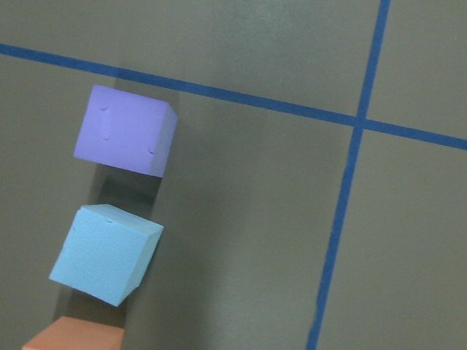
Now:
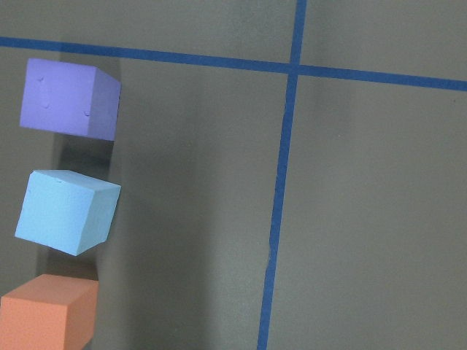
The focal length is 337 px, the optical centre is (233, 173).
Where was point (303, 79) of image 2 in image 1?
[368, 134]
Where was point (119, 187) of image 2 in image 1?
[162, 227]
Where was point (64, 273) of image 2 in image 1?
[89, 316]
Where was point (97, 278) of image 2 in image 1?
[123, 326]
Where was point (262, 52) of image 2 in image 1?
[328, 101]
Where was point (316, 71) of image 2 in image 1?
[382, 128]
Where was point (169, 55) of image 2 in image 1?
[232, 94]
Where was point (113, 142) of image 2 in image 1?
[161, 179]
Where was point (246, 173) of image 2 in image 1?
[300, 226]
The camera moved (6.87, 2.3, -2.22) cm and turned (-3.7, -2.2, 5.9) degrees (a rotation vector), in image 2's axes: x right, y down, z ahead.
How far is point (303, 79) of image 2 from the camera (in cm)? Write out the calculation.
Match in image 1: (368, 134)
Lens distortion: small
Without the rotation = (368, 134) rotated by (3.7, 2.2, -5.9) degrees = (379, 96)
Parallax in x = 379 − 303 = 76 px
Pixels from centre = 379 − 233 = 146 px
Depth = (focal length × move right − pixels from centre × move ahead) ÷ parallax = (337 × 6.87 − 146 × (-2.22)) ÷ 76 = (2315.19 − (-324.12)) ÷ 76 = 2639.31 ÷ 76 = 34.7 cm
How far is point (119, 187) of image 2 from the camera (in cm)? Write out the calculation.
Match in image 1: (162, 227)
Lens distortion: small
Without the rotation = (162, 227) rotated by (3.7, 2.2, -5.9) degrees = (181, 211)
Parallax in x = 181 − 119 = 62 px
Pixels from centre = 181 − 233 = -52 px
Depth = (focal length × move right − pixels from centre × move ahead) ÷ parallax = (337 × 6.87 − (-52) × (-2.22)) ÷ 62 = (2315.19 − 115.44) ÷ 62 = 2199.75 ÷ 62 = 35.5 cm
